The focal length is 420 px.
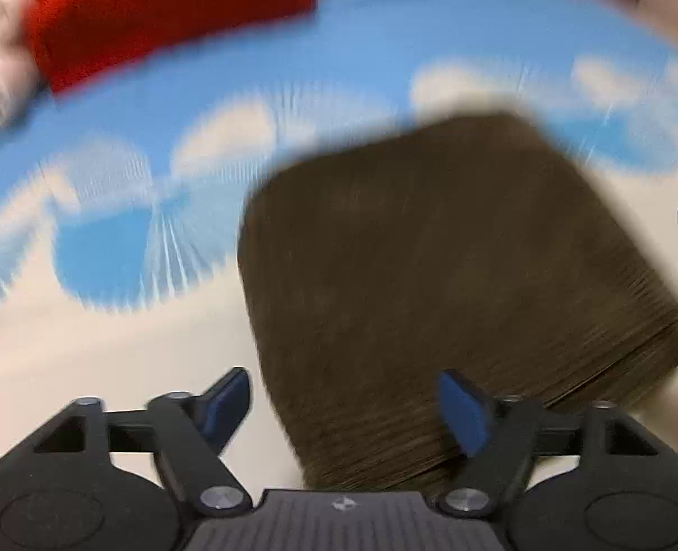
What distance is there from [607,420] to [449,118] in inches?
13.04

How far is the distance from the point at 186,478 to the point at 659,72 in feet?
3.332

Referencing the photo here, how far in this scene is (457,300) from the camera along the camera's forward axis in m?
0.266

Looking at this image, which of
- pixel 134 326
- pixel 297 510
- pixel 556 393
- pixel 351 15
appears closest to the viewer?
pixel 297 510

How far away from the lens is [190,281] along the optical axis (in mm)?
362

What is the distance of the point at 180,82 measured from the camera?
0.627m

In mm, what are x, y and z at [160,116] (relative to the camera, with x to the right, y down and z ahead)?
(-270, -239, 556)

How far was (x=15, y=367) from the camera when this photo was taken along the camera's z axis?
308 mm

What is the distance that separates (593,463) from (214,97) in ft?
2.118

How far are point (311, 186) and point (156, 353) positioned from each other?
187 millimetres

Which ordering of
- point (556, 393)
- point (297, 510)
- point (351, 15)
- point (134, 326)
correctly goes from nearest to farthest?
point (297, 510) → point (556, 393) → point (134, 326) → point (351, 15)

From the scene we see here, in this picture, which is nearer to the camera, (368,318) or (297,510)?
(297,510)

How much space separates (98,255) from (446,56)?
0.599 meters

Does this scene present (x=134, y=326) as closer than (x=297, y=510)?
No

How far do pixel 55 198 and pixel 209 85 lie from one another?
30.4 centimetres

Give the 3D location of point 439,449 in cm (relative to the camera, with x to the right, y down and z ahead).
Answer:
(5.3, 9.2, 20.2)

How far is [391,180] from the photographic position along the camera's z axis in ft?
1.058

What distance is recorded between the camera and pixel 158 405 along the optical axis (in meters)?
0.092

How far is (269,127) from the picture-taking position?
50.9cm

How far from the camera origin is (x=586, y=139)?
0.463m

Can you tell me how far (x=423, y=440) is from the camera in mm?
206

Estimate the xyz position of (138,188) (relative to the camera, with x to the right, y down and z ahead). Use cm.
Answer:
(-24.1, -10.4, 45.3)

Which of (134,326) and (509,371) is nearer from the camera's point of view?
(509,371)
